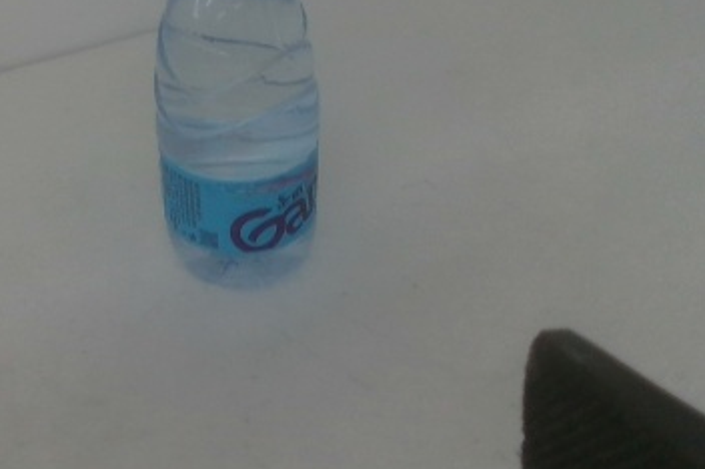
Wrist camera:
How far does the hand have to reach forward to get level with the distance seen at (247, 345) in centimeters?
Answer: Around 21.1 cm forward.
